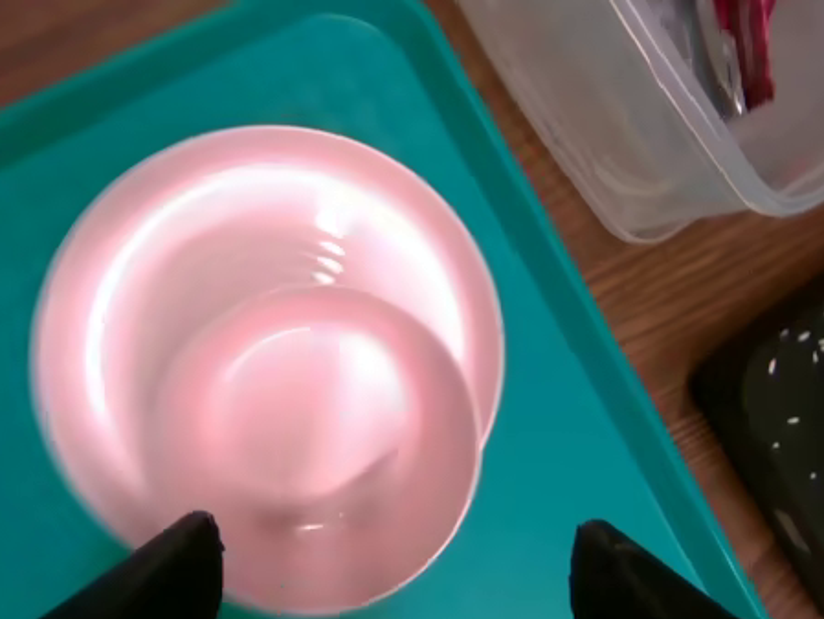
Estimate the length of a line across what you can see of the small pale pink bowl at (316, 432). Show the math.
Real size ≈ 18.4 cm
Edge pixels: (61, 246), (477, 465)
Size in the image = √((477 - 61)² + (465 - 246)²) = 470 px
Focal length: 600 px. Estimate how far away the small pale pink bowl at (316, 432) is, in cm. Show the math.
Distance from the camera = focal length × real size / size in the image = 600 × 18.4 / 470 = 23.5 cm
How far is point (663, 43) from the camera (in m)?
0.19
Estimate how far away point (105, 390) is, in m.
0.24
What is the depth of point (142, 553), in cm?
7.7
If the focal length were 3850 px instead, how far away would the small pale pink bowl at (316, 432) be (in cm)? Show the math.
Distance from the camera = focal length × real size / size in the image = 3850 × 18.4 / 470 = 150.7 cm
